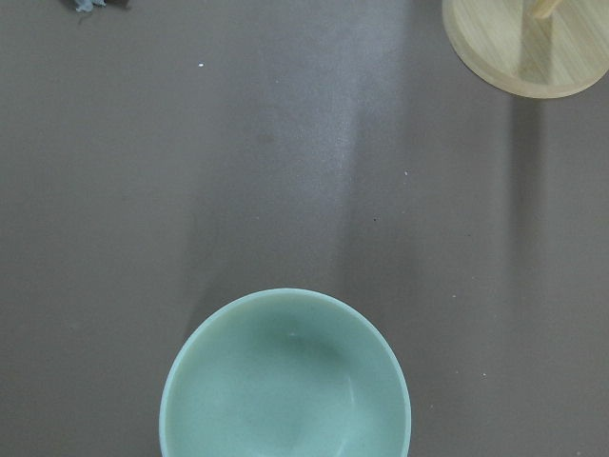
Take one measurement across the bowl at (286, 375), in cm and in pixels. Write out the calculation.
Actual size: about 12.7 cm
Edges: (169, 372), (402, 372)
Apparent size = 402 - 169 = 233 px
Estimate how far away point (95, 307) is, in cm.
30.0
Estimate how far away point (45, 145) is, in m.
0.33
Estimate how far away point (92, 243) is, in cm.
31.1
